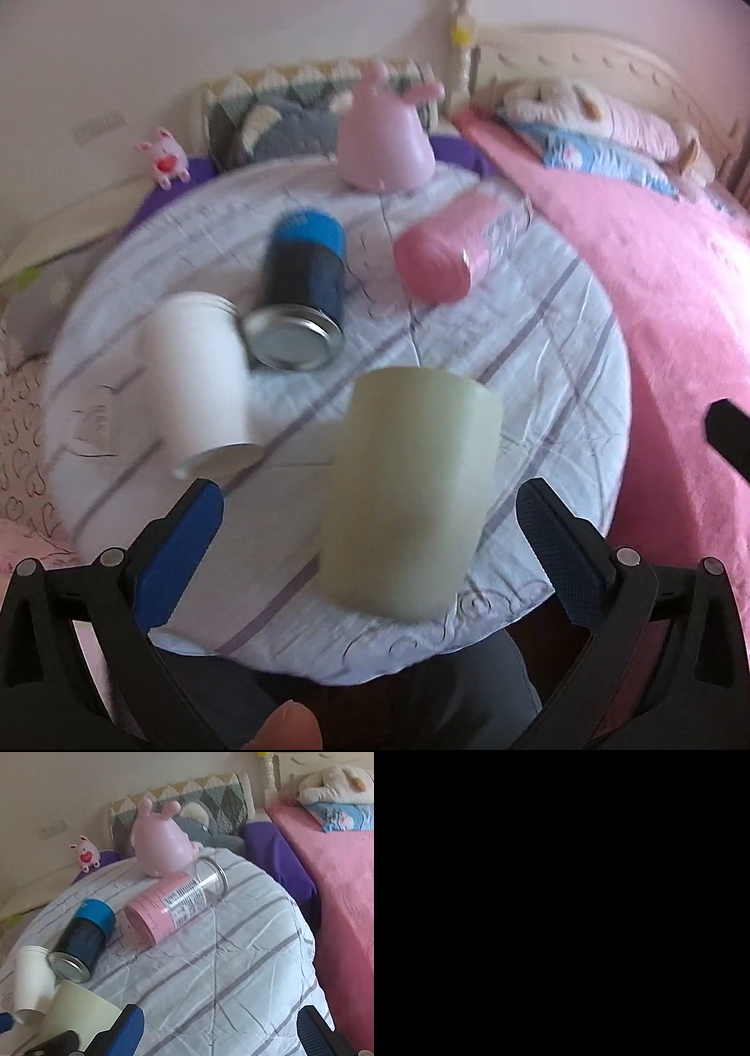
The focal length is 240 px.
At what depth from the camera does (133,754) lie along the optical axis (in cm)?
110.1

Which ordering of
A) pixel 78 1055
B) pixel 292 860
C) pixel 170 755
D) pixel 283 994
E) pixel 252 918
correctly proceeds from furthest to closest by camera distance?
1. pixel 170 755
2. pixel 292 860
3. pixel 252 918
4. pixel 283 994
5. pixel 78 1055

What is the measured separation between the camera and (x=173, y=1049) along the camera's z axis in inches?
7.48

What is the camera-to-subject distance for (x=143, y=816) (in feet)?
1.437

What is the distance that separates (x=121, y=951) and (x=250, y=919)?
0.181 meters

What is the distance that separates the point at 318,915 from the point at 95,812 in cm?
130.4

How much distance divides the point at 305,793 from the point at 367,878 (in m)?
0.582

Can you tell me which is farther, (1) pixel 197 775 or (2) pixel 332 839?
(1) pixel 197 775

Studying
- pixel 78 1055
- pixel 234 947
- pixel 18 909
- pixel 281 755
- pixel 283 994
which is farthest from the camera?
pixel 18 909

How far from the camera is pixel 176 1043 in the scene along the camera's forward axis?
0.194 meters

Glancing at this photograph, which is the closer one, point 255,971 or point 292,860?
point 255,971

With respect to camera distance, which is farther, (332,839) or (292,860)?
(332,839)

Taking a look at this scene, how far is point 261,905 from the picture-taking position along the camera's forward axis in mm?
324

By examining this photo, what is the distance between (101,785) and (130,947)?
123.8 centimetres

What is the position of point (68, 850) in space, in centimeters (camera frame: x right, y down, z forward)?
(-80.3, -38.3, 148.1)

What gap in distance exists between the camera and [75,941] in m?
0.285

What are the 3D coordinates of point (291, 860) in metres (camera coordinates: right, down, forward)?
(0.311, -0.141, 0.683)

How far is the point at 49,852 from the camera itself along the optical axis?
1487 millimetres

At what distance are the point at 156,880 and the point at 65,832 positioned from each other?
50.14 inches

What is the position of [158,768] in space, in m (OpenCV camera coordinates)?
(-0.169, -0.730, 1.149)

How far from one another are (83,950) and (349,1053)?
29.5cm

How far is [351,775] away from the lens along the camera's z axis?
2.634 ft

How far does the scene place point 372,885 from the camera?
51.3 centimetres
